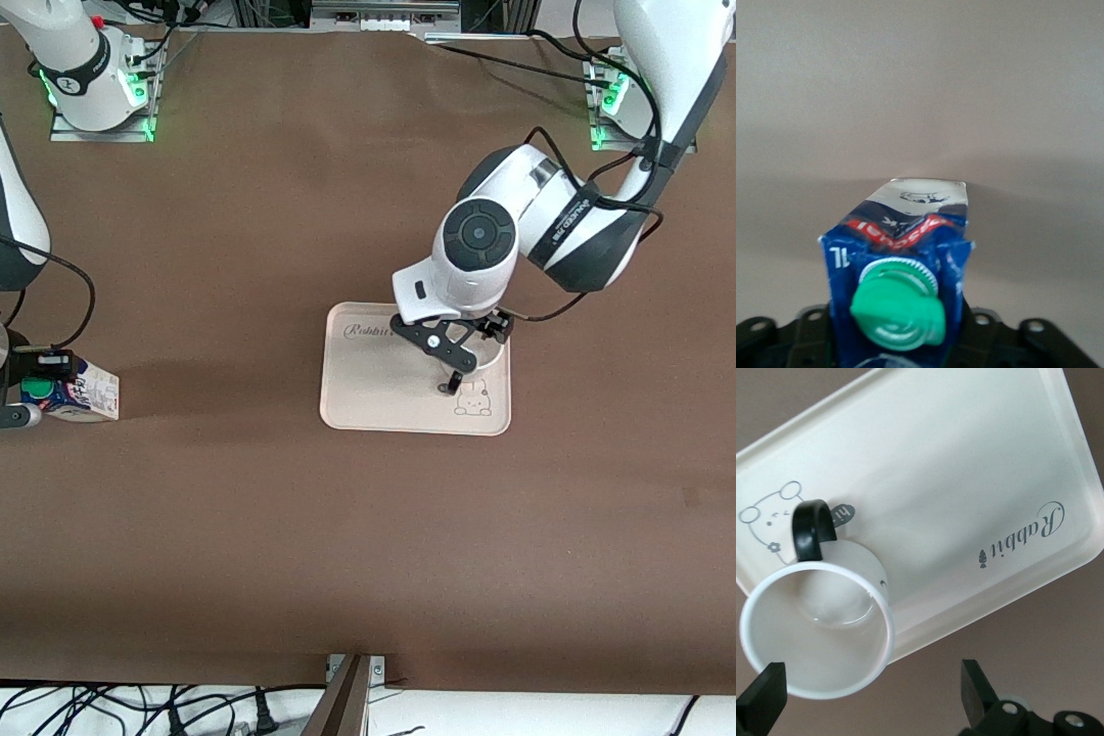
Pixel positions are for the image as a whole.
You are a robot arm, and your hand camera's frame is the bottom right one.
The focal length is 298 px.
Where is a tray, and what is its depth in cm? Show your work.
Position in the image: (968, 468)
Edge pixels: (846, 385), (968, 623)
Span in the image = sqrt((968 - 846)**2 + (623 - 385)**2) = 267 px
Real span ~ 22.5 cm
Distance from the camera = focal length * real span / span in the image = 298 * 22.5 / 267 = 25.1 cm
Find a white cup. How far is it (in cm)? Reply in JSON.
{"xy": [819, 632], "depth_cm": 25.6}
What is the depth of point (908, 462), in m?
0.241
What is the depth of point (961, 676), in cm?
14.6
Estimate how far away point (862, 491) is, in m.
0.246
